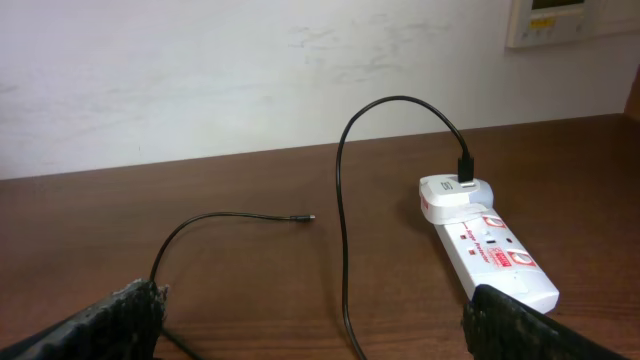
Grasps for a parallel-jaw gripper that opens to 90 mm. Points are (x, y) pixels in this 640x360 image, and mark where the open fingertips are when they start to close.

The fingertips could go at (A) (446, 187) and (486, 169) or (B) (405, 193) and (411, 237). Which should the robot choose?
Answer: A

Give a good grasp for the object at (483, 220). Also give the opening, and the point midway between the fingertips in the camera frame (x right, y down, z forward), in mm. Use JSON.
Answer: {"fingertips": [[438, 254], [521, 238]], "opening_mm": 89, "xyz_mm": [165, 68, 326]}

